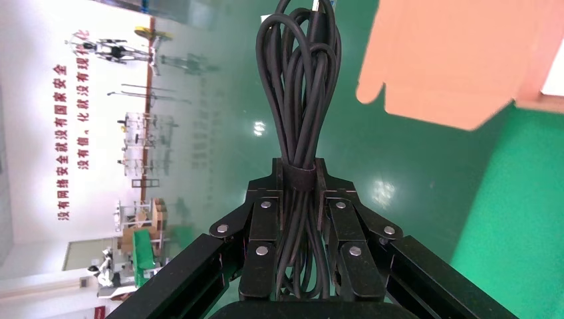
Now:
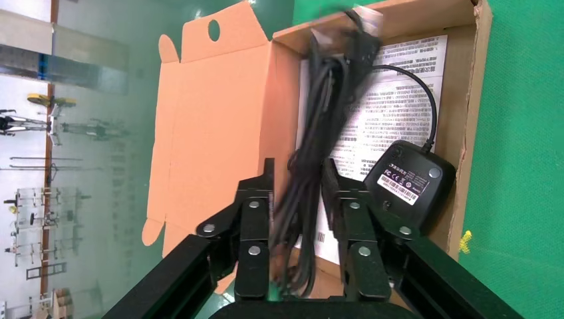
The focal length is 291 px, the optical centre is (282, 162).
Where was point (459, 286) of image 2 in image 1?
on the gripper
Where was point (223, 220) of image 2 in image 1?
on the gripper
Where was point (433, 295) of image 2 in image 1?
on the gripper
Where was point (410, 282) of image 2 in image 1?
on the gripper
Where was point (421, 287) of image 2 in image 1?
on the gripper
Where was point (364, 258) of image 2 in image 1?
on the gripper
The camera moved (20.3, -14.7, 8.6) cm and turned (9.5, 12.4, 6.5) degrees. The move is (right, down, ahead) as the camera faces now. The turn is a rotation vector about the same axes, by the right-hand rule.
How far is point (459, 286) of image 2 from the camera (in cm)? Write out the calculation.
In image 1: it moves with the camera, so can't triangulate
Depth by eye ≈ 8.1 cm
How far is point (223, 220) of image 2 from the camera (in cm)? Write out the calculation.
In image 1: it moves with the camera, so can't triangulate
Depth by eye ≈ 11.2 cm
